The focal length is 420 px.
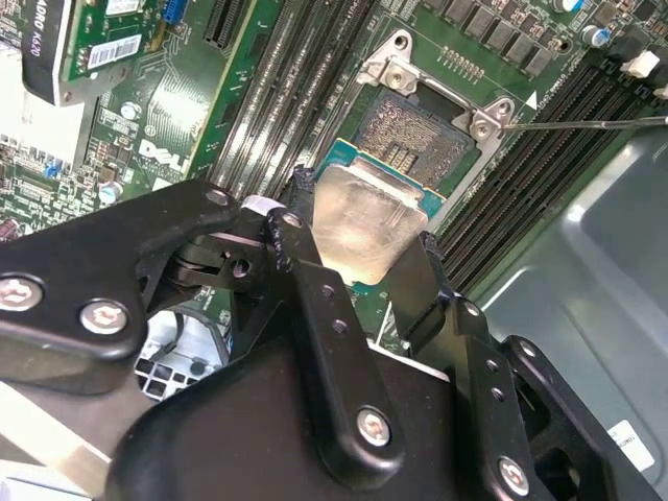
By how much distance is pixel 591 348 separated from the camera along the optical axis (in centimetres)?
17.2

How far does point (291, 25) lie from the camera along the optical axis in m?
0.167

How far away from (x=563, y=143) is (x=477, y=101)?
4.8cm

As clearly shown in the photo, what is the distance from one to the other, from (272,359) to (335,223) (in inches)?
3.18

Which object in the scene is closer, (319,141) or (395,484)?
(395,484)

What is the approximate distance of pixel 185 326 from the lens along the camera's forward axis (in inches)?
11.07

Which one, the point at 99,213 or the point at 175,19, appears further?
the point at 175,19

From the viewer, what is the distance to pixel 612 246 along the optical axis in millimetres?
185

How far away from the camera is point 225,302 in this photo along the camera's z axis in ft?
0.829

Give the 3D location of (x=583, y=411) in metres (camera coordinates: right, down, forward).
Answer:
(0.061, 0.039, 0.098)

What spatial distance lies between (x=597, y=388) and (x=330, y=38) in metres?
0.178

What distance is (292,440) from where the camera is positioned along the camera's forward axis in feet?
0.199

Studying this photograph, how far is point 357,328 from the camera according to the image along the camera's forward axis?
0.081 metres

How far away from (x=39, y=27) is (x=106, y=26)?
0.057ft

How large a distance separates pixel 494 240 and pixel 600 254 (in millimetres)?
51

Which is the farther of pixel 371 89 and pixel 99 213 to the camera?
pixel 371 89

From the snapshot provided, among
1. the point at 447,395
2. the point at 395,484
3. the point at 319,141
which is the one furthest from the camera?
the point at 319,141

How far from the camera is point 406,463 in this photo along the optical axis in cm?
6.7

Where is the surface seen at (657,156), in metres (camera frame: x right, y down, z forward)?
(0.147, -0.042, 0.185)

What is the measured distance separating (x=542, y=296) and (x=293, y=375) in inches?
6.95

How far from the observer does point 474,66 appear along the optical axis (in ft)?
0.579

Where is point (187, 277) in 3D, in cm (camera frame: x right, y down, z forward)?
(-3.4, 0.7, 9.9)

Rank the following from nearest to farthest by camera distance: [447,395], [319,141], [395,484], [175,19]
[395,484], [447,395], [175,19], [319,141]
